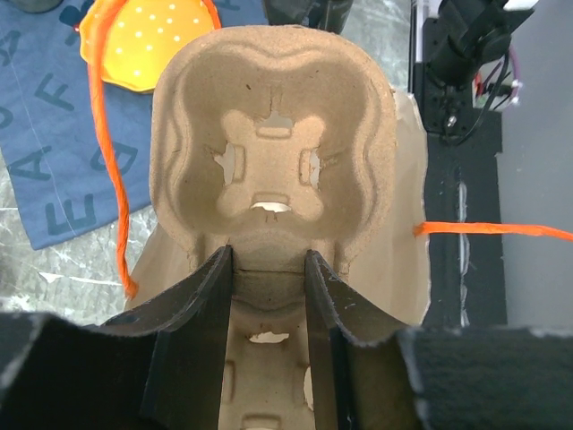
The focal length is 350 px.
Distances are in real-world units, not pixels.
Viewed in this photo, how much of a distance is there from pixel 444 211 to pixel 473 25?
0.711 ft

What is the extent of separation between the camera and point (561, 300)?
422mm

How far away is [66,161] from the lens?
0.449m

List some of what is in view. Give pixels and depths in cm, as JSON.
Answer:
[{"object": "cup carrier", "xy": [269, 116], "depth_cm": 18.3}]

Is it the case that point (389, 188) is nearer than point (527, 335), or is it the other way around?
point (527, 335)

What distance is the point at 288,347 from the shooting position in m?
0.166

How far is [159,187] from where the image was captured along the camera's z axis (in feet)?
0.482

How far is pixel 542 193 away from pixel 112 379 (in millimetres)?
555

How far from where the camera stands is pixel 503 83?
50.7cm

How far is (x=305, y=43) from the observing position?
5.85 inches

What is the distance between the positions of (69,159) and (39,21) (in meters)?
0.237

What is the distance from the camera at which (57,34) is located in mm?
504

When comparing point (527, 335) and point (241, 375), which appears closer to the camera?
point (527, 335)

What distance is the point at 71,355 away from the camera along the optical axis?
4.0 cm

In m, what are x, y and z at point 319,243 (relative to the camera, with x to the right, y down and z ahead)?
(0.015, 0.011, 0.152)

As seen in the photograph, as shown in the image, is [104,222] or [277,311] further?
[104,222]

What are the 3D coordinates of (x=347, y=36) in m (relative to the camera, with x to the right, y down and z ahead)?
(0.095, -0.276, 0.532)

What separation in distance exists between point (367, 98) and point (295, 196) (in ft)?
0.209
